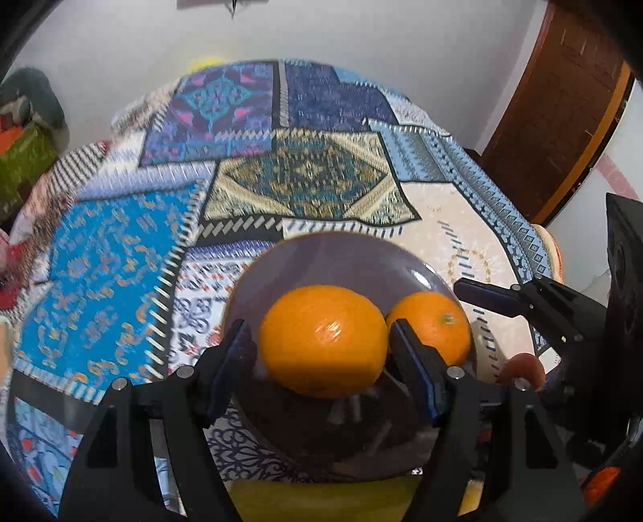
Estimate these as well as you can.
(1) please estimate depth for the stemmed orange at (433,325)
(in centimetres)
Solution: 14.0 cm
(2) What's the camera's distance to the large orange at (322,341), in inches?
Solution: 3.8 in
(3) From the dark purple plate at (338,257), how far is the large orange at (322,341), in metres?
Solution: 0.110 m
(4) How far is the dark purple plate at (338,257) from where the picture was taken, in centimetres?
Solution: 20.0 cm
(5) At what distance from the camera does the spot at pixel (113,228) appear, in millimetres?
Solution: 205 mm
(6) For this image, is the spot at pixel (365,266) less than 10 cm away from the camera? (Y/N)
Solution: N
